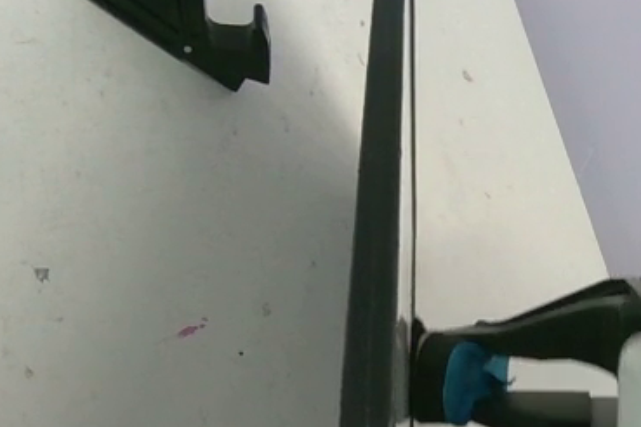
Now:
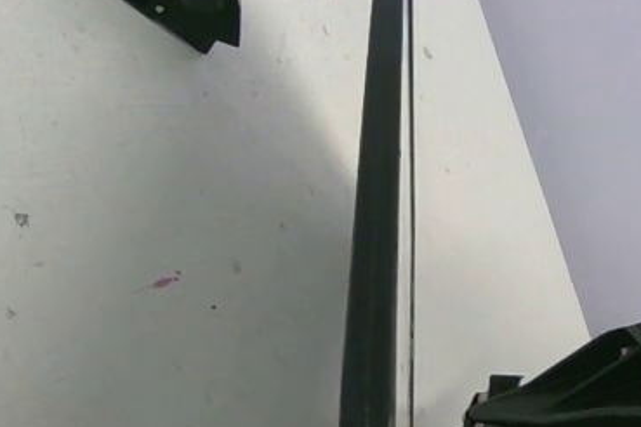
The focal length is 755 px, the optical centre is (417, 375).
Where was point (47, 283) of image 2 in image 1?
[67, 339]
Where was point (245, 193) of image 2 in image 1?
[275, 232]
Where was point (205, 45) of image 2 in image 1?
[235, 83]
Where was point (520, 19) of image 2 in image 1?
[562, 36]
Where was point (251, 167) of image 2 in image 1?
[281, 205]
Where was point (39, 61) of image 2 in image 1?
[62, 110]
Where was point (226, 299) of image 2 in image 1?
[254, 344]
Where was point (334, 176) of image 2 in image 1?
hidden
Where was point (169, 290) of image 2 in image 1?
[194, 338]
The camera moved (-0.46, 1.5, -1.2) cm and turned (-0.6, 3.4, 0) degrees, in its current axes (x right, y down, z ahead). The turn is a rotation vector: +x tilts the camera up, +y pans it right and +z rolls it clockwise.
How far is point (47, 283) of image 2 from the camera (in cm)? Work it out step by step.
Same point in image 1: (67, 339)
Lens distortion: small
Without the rotation = (67, 339) rotated by (0.6, -3.4, 0) degrees = (11, 330)
Parallax in y = 330 - 283 = 47 px
Pixels from centre = 330 - 375 = -45 px
Depth = (focal length * move down - pixels from centre * move ahead) / parallax = (755 * 1.5 - (-45) * (-1.2)) / 47 = (1132.5 - 54) / 47 = 1078.5 / 47 = 22.9 cm
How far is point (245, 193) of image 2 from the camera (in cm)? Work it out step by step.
Same point in image 1: (275, 232)
Lens distortion: small
Without the rotation = (275, 232) rotated by (0.6, -3.4, 0) degrees = (228, 222)
Parallax in y = 222 - 193 = 29 px
Pixels from centre = 222 - 375 = -153 px
Depth = (focal length * move down - pixels from centre * move ahead) / parallax = (755 * 1.5 - (-153) * (-1.2)) / 29 = (1132.5 - 183.6) / 29 = 948.9 / 29 = 32.7 cm
